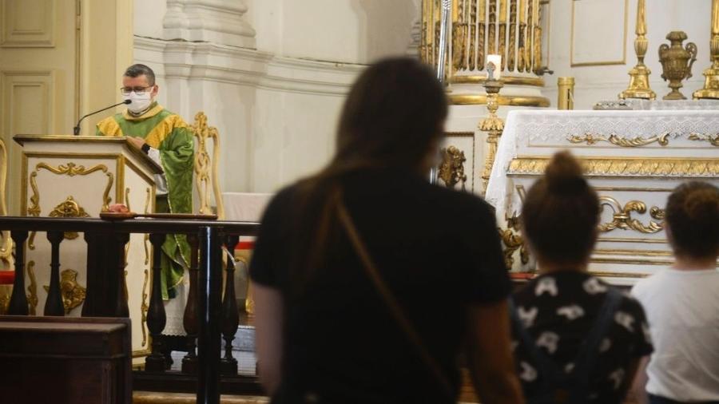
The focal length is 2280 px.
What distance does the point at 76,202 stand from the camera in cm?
1076

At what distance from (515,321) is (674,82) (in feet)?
38.4

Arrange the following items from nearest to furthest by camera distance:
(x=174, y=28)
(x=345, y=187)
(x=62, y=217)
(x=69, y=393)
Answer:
(x=345, y=187)
(x=69, y=393)
(x=62, y=217)
(x=174, y=28)

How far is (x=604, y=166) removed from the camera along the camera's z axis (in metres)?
14.2

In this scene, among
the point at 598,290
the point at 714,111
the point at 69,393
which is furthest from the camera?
the point at 714,111

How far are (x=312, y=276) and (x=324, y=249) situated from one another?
0.17 feet

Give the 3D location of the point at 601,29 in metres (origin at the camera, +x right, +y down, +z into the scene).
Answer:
(2.01, -1.44, 18.96)

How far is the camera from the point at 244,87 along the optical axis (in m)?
18.5

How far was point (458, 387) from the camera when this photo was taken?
12.4 feet

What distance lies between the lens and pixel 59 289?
995 cm

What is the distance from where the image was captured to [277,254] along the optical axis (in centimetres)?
381

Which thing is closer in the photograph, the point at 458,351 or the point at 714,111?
the point at 458,351

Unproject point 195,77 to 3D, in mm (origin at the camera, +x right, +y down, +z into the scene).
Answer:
(-1277, -966, 17731)

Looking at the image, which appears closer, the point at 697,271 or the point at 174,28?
the point at 697,271

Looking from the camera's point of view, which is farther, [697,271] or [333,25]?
[333,25]

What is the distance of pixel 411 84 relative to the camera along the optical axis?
12.2 ft

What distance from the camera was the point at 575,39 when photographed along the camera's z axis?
1916cm

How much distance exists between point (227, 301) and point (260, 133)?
9093 millimetres

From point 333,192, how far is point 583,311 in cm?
84

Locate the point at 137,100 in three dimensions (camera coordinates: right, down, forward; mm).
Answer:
(-1284, -590, 13206)

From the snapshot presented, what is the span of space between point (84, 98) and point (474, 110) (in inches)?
151

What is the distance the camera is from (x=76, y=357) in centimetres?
807

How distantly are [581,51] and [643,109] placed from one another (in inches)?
171
